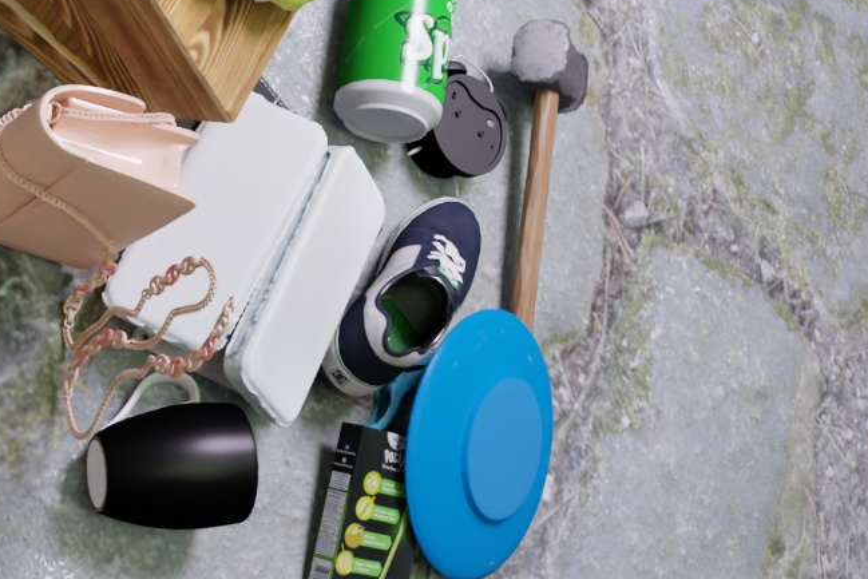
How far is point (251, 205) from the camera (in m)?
0.924
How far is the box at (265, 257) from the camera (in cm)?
88.3
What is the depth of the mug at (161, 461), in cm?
84.0
